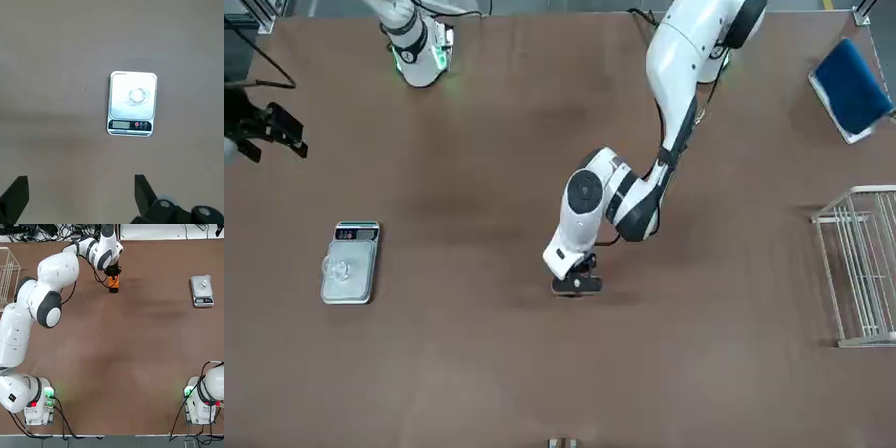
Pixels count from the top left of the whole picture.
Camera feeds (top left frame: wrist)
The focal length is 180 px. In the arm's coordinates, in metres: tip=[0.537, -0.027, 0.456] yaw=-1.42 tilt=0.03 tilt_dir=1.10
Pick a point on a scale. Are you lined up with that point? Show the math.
Scale: pixel (129, 124)
Where the gripper would land: (93, 115)
Error right in the image ≈ 0.117 m
Error up in the image ≈ -0.028 m
Image right, in the arm's axes = (cos(yaw), sin(yaw)) = (cos(-1.42), sin(-1.42)) = (0.150, -0.989)
Image up, in the arm's axes = (-sin(yaw), cos(yaw)) = (0.989, 0.150)
Move = error right * image right + error up * image up = 0.117 * (0.150, -0.989) + (-0.028) * (0.989, 0.150) = (-0.010, -0.120) m
Target = tip + move = (0.537, -0.027) + (-0.010, -0.120) = (0.527, -0.147) m
Length of the move = sqrt((-0.010)^2 + (-0.120)^2) = 0.120 m
Lined up (within 0.02 m)? 0.120 >= 0.02, so no
